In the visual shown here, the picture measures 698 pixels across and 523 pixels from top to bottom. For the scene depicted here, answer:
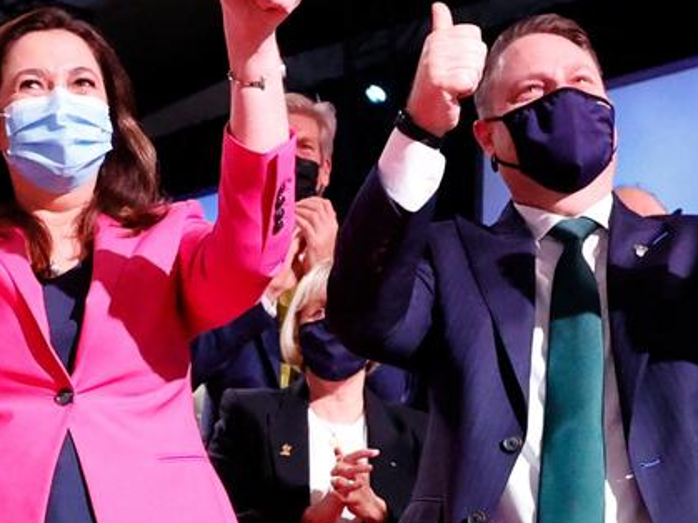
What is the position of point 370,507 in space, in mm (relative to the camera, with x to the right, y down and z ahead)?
(42, 482, 2926)

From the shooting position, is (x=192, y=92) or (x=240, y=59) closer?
(x=240, y=59)

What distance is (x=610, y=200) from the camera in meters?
2.06

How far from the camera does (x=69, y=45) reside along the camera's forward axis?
2.12 m

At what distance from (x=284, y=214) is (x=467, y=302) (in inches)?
10.6

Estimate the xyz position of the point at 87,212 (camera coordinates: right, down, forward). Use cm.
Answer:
(-36, -7, 207)

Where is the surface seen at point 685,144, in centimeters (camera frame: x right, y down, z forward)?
(182, -63, 804)

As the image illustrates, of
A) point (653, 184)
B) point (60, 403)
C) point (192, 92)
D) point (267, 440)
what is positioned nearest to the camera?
point (60, 403)

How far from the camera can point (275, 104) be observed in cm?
191

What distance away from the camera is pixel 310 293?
10.7ft

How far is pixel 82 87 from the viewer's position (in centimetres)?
210

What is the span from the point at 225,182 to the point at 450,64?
33 centimetres

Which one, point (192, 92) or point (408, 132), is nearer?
point (408, 132)

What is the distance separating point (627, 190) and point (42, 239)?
1.71 meters

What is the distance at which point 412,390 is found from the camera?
359 centimetres

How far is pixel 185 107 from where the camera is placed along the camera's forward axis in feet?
39.7

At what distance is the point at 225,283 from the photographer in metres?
1.89

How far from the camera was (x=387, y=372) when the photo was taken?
3484mm

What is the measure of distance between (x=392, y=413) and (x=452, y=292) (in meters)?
1.32

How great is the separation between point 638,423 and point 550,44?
1.85 feet

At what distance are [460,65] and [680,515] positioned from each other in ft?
1.96

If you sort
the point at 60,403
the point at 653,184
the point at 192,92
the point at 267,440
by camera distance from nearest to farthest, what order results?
1. the point at 60,403
2. the point at 267,440
3. the point at 653,184
4. the point at 192,92
